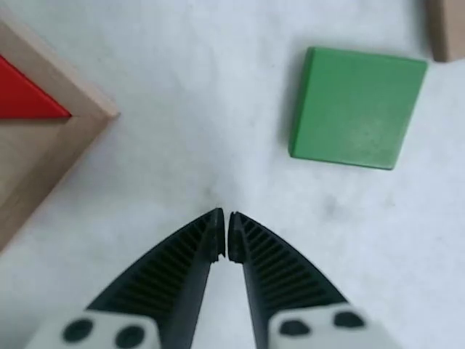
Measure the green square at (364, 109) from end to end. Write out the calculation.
Physical size: about 3.5 cm
Edges: (298, 99), (410, 117)
Size in pixels = sqrt((410 - 298)^2 + (117 - 99)^2) = 113 px
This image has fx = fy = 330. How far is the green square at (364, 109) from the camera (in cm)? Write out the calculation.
Depth = focal length * physical size / size in pixels = 330 * 3.5 / 113 = 10.2 cm
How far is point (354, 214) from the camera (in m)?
0.13
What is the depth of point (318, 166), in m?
0.12
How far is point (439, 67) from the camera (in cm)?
10.8
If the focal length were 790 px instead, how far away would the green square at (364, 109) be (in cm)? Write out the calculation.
Depth = focal length * physical size / size in pixels = 790 * 3.5 / 113 = 24.5 cm
